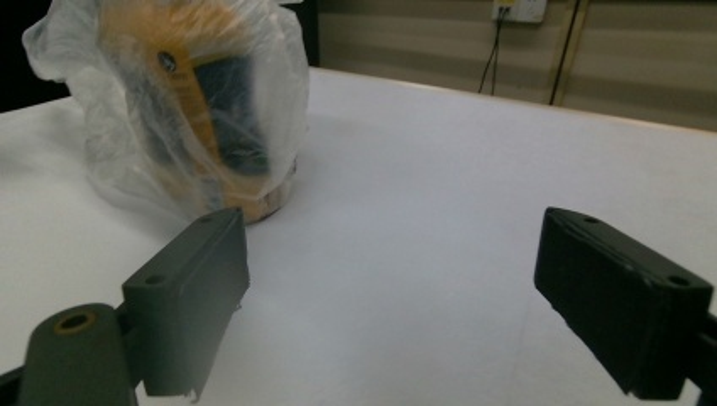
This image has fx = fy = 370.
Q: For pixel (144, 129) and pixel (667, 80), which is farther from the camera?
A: Pixel (667, 80)
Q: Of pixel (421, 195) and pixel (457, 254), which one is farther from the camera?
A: Pixel (421, 195)
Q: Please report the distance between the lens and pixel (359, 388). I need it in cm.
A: Around 16.2 centimetres
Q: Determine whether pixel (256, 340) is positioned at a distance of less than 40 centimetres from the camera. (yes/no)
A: Yes
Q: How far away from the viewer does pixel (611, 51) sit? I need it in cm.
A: Around 125.4 centimetres
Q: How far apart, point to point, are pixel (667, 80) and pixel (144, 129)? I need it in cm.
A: Around 154.3 centimetres
